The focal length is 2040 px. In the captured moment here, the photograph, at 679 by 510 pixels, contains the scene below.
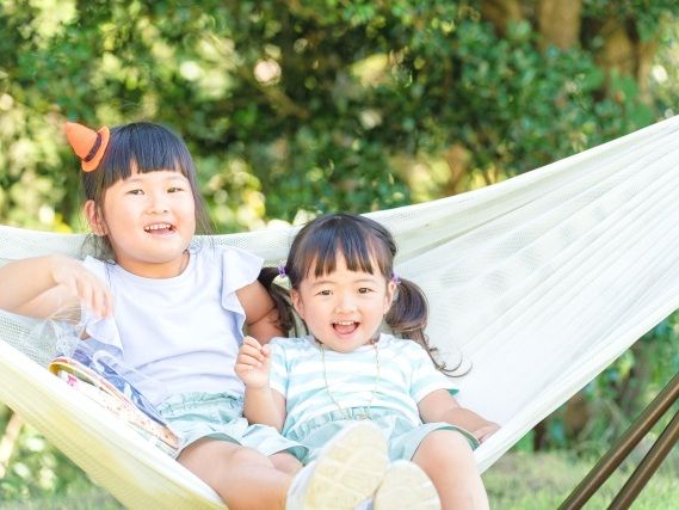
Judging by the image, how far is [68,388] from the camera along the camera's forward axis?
295cm

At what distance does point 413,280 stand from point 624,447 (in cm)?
80

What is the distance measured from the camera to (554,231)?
4094 millimetres

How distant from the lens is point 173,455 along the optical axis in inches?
130

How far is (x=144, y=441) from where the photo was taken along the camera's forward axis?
2.95m

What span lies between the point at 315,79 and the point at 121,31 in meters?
0.89

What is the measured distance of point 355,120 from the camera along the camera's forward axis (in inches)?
248

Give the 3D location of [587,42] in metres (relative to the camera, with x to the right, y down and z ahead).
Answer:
(0.78, -0.67, 6.42)

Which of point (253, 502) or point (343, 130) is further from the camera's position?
point (343, 130)

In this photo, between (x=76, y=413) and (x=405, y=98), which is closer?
(x=76, y=413)

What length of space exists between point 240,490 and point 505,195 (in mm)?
1219

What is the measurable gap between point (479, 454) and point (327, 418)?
1.45ft

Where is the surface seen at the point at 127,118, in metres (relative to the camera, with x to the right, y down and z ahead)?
(-0.66, -0.42, 6.31)

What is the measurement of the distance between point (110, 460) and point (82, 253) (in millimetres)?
868

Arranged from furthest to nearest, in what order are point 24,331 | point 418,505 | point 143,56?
point 143,56
point 24,331
point 418,505

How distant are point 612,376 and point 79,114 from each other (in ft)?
5.80

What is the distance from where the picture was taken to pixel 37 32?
5913 millimetres

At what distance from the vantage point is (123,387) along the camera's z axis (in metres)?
3.34

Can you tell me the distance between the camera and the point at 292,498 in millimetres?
2870

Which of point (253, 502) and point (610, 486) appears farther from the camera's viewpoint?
point (610, 486)

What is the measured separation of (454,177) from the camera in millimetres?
6584

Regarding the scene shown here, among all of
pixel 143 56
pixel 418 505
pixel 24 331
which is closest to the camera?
pixel 418 505

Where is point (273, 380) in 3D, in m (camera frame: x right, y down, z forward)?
(-0.12, 0.22, 3.64)
